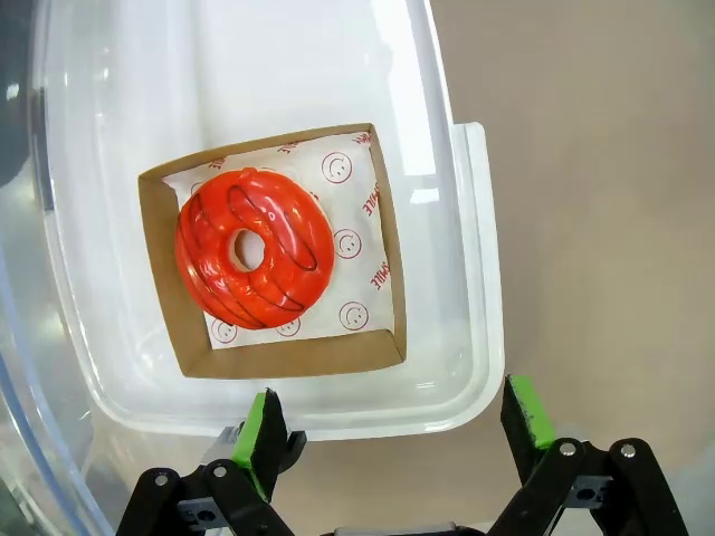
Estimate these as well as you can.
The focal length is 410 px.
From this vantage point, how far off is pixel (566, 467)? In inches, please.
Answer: Approximately 3.2 in
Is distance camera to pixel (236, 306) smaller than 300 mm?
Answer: Yes
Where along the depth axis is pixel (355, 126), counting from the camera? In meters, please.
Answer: Approximately 0.198 m
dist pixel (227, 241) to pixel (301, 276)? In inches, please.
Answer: Approximately 1.8 in
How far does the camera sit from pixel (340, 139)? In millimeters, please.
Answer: Approximately 218 mm
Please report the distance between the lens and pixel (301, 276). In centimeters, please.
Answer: Approximately 21.0 cm
